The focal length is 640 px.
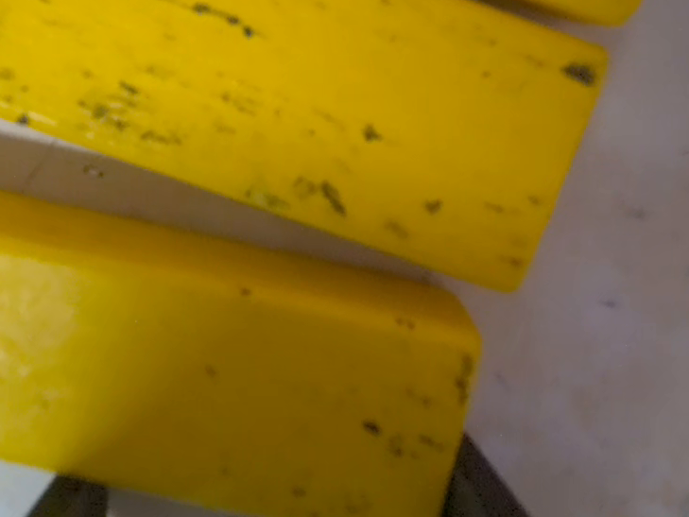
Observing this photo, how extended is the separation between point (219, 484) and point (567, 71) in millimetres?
65

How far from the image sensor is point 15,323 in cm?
7.8

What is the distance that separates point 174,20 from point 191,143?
0.01m

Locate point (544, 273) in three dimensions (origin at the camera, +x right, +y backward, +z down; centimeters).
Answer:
(2.8, -10.0, 0.1)

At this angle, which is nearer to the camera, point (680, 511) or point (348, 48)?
point (348, 48)

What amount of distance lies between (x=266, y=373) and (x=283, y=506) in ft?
0.06

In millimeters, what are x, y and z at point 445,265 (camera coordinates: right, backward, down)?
(12, -83, 0)

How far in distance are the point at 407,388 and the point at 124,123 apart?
0.154ft

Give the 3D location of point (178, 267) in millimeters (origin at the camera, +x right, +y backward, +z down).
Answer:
(-21, -80, 1)

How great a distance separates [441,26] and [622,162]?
0.04 m

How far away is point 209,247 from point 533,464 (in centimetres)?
6.0

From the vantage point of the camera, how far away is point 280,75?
72 mm

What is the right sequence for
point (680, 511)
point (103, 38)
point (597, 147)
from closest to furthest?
point (103, 38), point (597, 147), point (680, 511)

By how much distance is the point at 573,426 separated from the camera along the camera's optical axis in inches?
4.28

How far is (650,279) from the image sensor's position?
10.2 centimetres

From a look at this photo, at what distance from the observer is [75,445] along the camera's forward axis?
8.5cm

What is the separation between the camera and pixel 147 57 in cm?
7.0

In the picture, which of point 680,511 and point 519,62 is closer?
point 519,62

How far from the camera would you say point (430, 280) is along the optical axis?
9.8 centimetres

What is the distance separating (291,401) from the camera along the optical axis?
0.09m

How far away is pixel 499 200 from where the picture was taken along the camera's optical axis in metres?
0.08

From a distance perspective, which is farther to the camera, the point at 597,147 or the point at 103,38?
the point at 597,147

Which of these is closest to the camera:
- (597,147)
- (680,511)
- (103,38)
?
(103,38)
